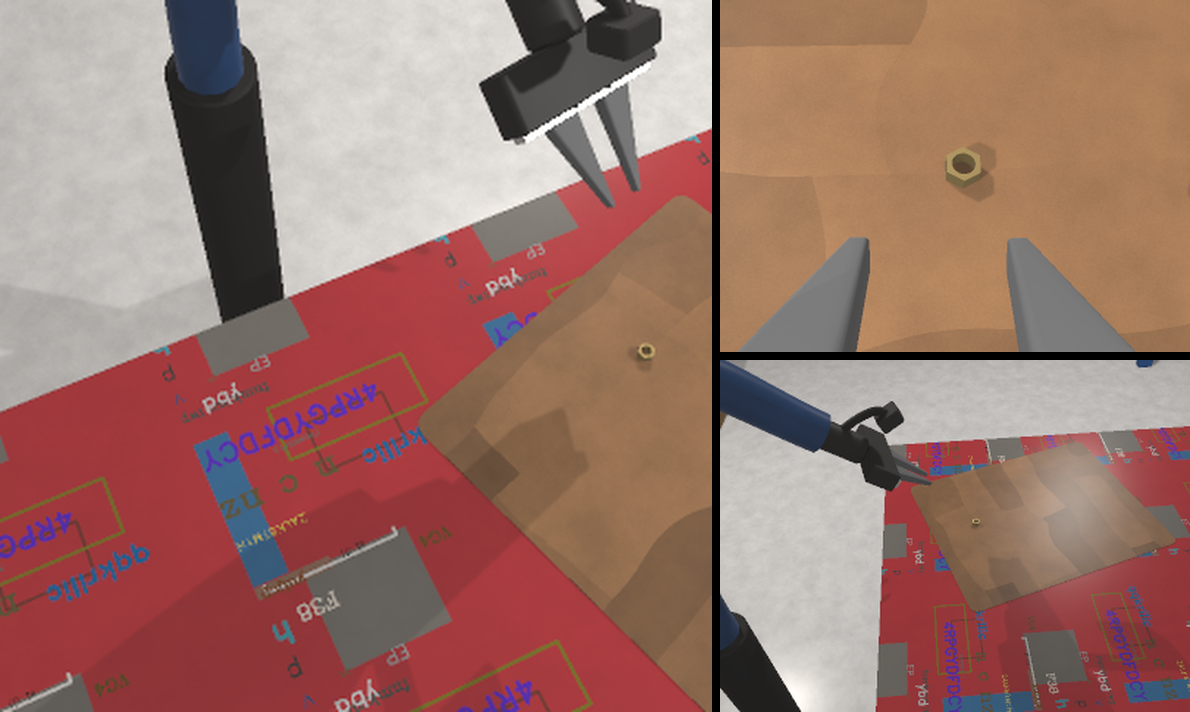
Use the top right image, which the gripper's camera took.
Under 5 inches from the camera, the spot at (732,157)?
no
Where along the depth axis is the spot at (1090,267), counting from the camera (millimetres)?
260 millimetres
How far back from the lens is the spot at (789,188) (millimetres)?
262 millimetres
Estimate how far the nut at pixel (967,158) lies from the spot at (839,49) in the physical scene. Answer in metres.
0.074 metres
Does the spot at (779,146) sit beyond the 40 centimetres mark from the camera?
no
